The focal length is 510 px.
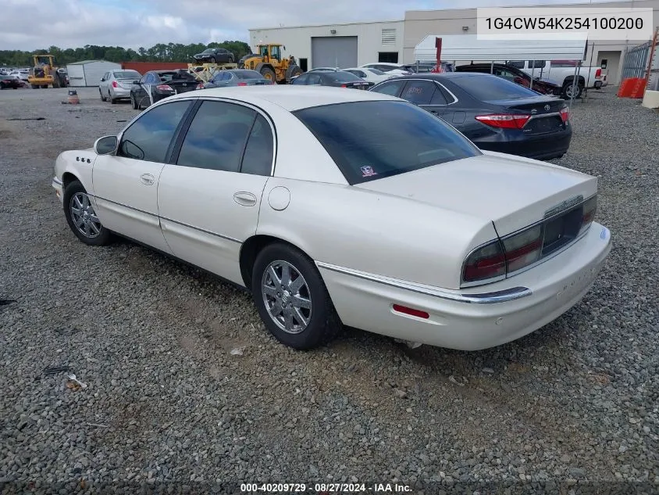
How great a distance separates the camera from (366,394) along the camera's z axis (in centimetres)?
281

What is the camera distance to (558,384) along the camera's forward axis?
283 centimetres

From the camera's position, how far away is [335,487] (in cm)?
223

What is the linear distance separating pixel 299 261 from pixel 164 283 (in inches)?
71.2

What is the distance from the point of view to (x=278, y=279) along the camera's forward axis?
3.14m

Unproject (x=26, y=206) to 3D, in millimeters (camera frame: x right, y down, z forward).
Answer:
(-3978, -543, 6710)

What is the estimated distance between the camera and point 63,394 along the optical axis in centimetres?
283

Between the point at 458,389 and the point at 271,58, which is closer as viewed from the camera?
the point at 458,389

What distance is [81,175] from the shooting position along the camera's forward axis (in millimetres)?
4728

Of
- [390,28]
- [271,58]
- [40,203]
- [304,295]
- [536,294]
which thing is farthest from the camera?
[390,28]

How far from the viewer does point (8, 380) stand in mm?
2949

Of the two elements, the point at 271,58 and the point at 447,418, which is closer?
the point at 447,418

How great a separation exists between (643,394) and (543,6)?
1551 inches

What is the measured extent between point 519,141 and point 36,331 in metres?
5.51

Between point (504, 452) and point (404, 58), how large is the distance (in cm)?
4519

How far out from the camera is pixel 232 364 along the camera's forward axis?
10.2ft

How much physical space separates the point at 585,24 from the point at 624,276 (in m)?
30.0

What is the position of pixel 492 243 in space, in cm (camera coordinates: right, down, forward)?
(76, -2, 239)

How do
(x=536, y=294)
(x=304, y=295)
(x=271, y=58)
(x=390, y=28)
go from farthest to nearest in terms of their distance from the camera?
(x=390, y=28) → (x=271, y=58) → (x=304, y=295) → (x=536, y=294)

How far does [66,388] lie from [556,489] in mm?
2553

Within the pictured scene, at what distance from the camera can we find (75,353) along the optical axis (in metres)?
3.21

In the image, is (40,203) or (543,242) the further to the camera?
(40,203)

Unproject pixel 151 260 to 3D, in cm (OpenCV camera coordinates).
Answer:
(-166, 12, 476)
